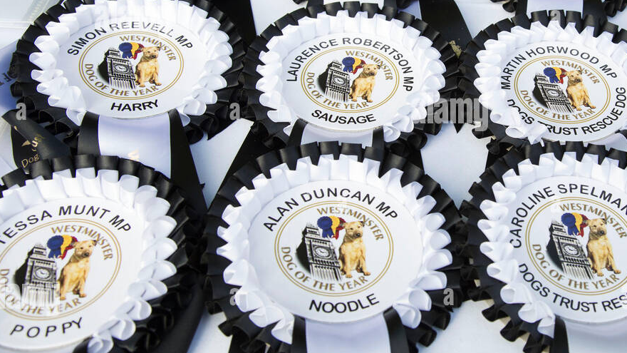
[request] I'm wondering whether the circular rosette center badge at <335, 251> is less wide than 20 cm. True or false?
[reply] true
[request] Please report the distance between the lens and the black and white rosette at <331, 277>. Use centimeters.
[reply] Around 43.9 cm.
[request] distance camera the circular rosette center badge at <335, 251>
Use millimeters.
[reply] The camera is 447 mm from the circular rosette center badge at <335, 251>.
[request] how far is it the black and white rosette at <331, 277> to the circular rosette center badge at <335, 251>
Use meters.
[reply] Looks like 0.014 m.
